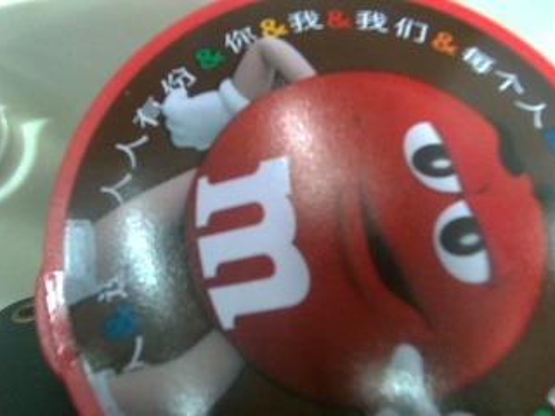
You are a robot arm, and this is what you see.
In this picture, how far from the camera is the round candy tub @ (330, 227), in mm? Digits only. 35
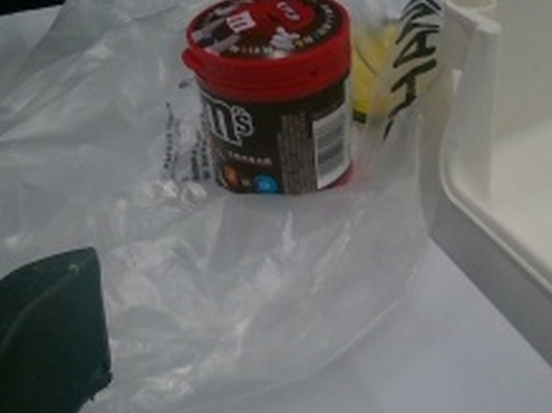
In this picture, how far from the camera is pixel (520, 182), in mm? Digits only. 239
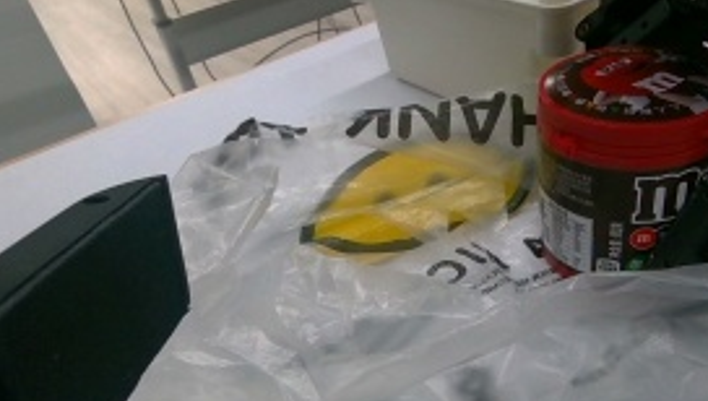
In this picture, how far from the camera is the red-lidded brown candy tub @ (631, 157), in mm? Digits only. 166
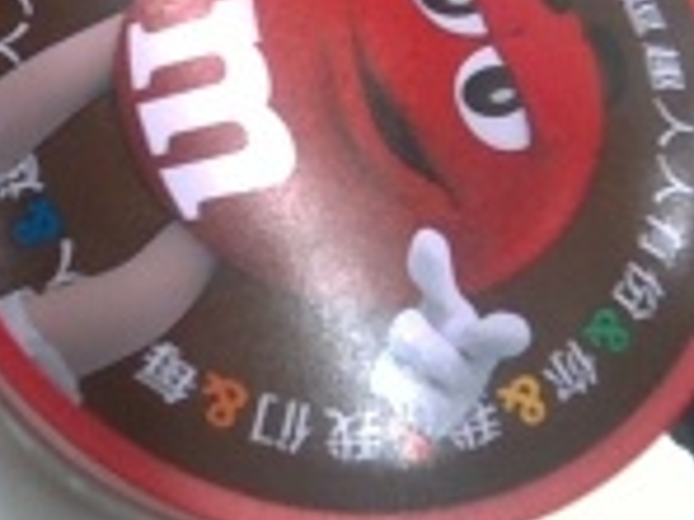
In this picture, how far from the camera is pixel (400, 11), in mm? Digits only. 77
